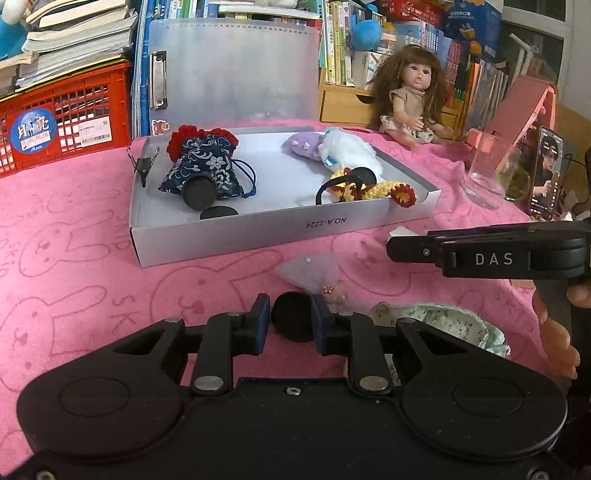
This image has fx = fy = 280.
Am I right that the black disc at <292, 316> is closer to the camera than pixel <414, 202>, or not? True or false?
True.
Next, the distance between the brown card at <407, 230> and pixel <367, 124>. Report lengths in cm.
No brown card in view, so I can't say.
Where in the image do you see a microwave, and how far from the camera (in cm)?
This photo doesn't show any microwave.
Work out how far the pink cloth at <79, 282> is from the camera's viewpoint. Report lengths in cm.
The distance from the camera to the pink cloth at <79, 282> comes out to 16.3 centimetres.
Does pixel <224, 249> lie beyond 10 centimetres of the camera? True or false?
True.
Can you estimate how far pixel <275, 295> is from the white box at <257, 237> (cm)?
The white box at <257, 237> and pixel <275, 295> are 5.0 centimetres apart.
How much distance separates the camera from pixel <272, 298> (cm)?
The camera sees pixel <272, 298> at a depth of 18.2 centimetres.
Locate a blue floral pouch and estimate the distance from the camera (cm).
<204, 167>, 26.2 centimetres
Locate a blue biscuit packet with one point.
I don't see a blue biscuit packet.
